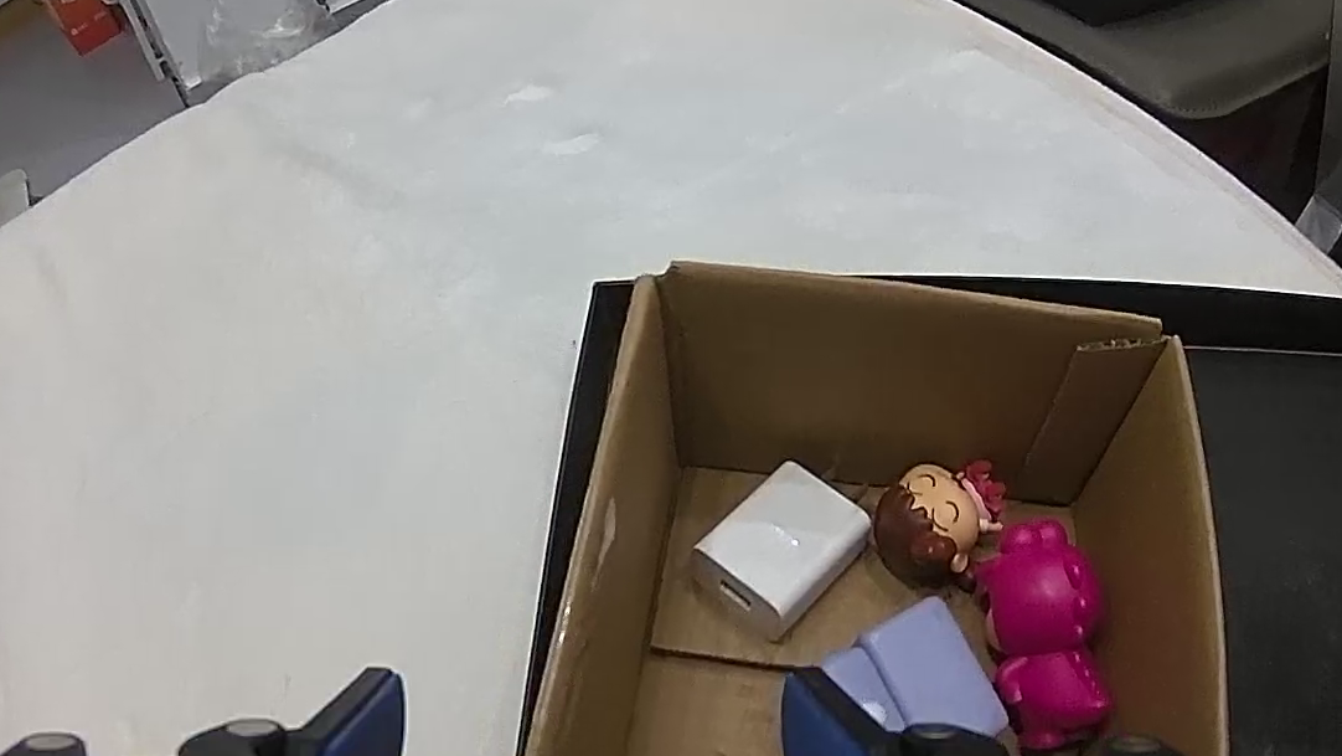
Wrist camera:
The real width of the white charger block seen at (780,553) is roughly 0.050m.
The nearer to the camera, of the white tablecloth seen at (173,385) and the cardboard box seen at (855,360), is the cardboard box.
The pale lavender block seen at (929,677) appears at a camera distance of 0.227m.
